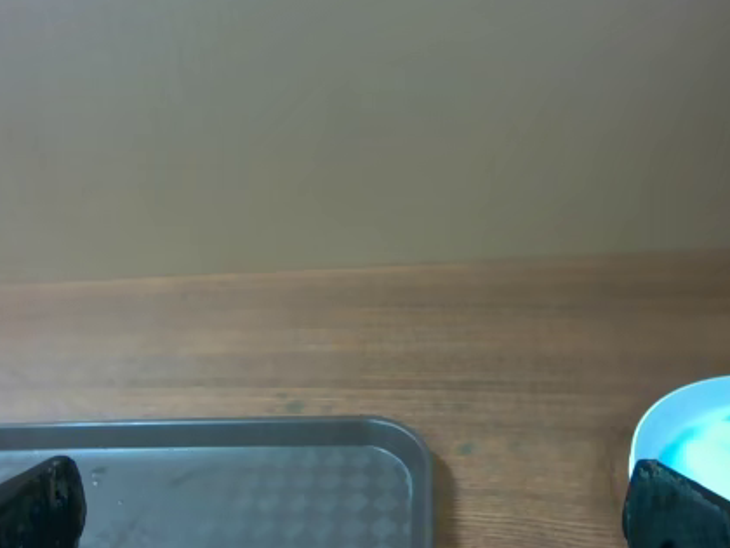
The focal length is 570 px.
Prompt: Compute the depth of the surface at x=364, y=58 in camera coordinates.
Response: Around 546 mm.

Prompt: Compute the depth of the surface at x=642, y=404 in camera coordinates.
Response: Around 380 mm.

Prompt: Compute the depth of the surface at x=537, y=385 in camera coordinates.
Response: Around 413 mm.

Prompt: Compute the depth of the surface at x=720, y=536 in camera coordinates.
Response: Around 72 mm.

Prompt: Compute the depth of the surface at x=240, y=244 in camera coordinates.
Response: Around 658 mm.

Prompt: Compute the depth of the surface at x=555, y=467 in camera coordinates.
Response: Around 339 mm.

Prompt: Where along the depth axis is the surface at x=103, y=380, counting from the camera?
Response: Around 493 mm.

